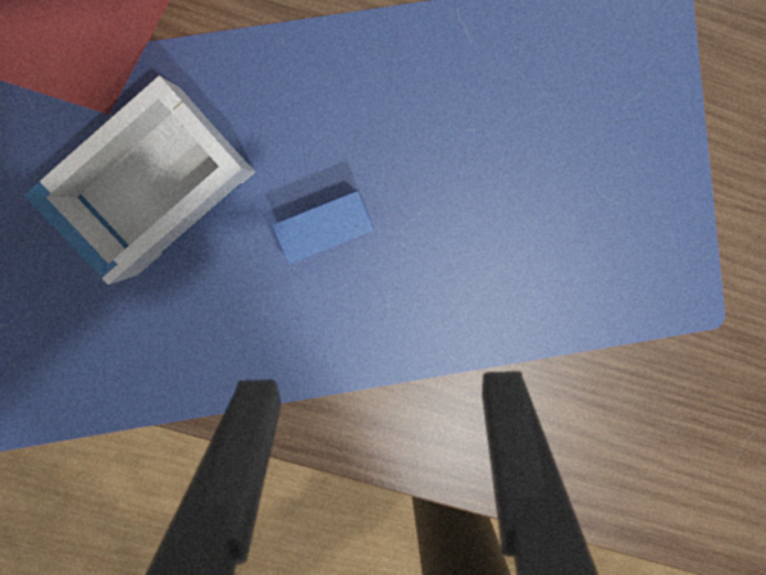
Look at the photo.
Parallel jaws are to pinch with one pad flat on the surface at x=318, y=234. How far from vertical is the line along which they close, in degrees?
0 degrees
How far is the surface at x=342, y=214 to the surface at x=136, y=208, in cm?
12.3 centimeters
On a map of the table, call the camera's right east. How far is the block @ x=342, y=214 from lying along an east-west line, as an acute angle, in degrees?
22 degrees
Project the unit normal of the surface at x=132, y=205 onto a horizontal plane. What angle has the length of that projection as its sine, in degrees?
0 degrees
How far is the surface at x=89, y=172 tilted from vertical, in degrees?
0 degrees
